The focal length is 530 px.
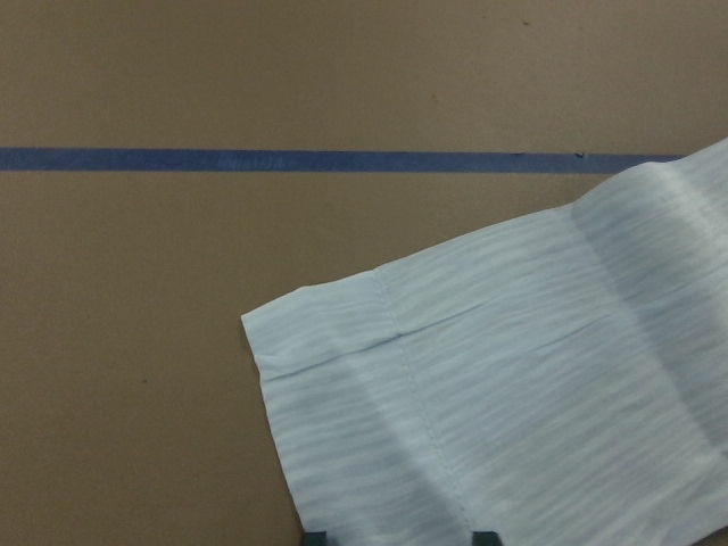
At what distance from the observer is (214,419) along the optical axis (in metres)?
0.165

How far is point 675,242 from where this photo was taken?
0.204 m

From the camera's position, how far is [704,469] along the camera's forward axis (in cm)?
17.7

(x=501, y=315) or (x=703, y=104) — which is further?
(x=703, y=104)

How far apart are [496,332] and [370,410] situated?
5.3 centimetres

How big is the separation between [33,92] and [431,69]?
161 mm

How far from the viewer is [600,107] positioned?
241mm

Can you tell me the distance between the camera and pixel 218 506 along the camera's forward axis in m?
0.156

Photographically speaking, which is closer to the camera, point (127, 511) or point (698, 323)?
point (127, 511)

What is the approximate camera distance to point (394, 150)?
0.215 m

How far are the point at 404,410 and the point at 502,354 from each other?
1.59 inches

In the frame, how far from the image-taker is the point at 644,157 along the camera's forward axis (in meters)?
0.234

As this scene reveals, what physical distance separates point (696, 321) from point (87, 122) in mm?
241

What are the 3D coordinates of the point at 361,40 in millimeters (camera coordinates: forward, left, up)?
(235, 2, 105)

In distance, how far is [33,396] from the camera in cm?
16.0

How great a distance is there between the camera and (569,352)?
188mm

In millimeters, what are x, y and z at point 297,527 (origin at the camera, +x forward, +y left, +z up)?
(157, 20, -74)

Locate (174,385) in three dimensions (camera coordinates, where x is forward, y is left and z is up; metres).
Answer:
(0.167, 0.060, -0.034)

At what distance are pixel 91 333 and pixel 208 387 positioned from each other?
42 millimetres

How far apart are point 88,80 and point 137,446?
14.2 centimetres

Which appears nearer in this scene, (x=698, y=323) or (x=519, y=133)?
(x=698, y=323)

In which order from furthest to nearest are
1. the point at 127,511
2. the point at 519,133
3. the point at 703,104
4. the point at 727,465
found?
the point at 703,104 > the point at 519,133 > the point at 727,465 > the point at 127,511

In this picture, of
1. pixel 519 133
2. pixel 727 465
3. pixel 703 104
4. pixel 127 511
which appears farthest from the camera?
pixel 703 104
